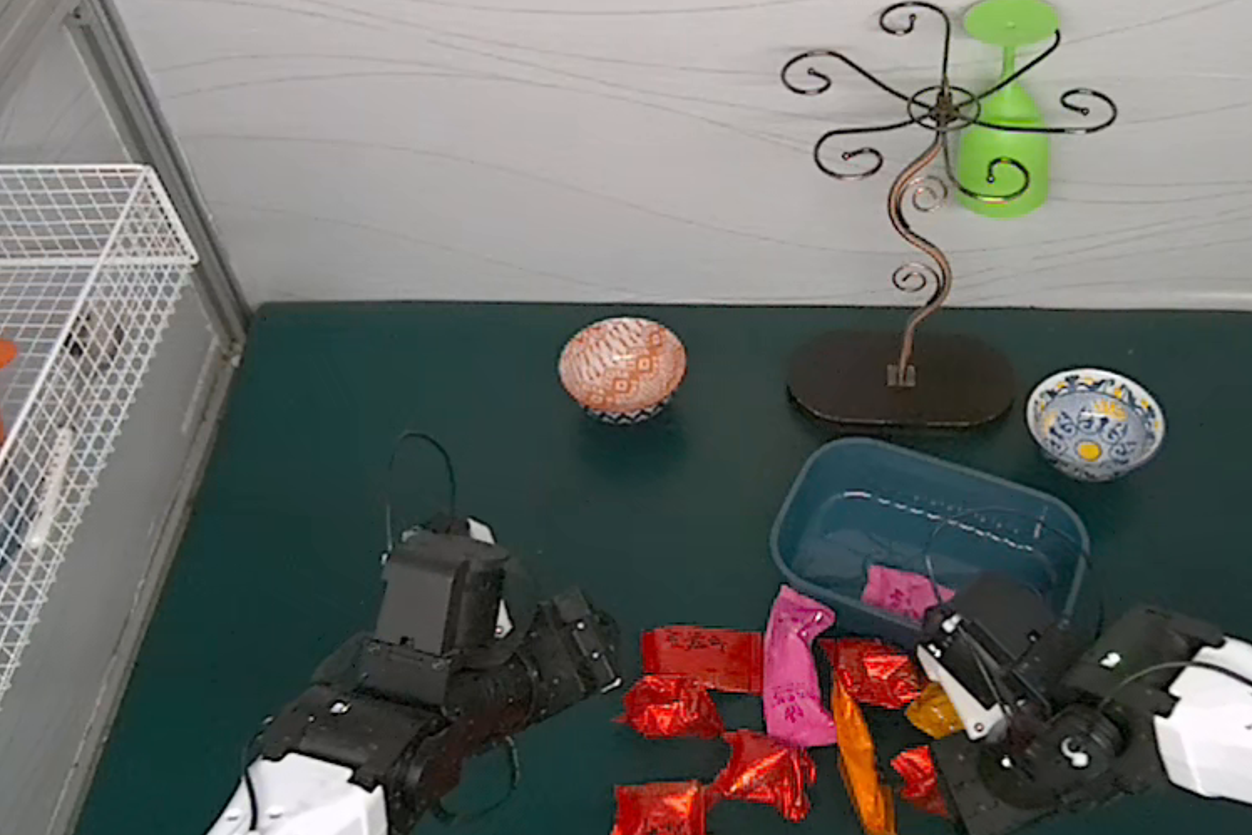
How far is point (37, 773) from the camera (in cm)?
93.7
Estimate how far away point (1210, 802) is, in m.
0.585
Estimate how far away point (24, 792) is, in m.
0.923
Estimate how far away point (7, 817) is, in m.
0.902
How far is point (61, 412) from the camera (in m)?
0.671
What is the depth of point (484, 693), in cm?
69.9
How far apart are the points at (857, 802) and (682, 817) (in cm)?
12.7
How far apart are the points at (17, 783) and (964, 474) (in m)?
0.776
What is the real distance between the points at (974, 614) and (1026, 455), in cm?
45.0
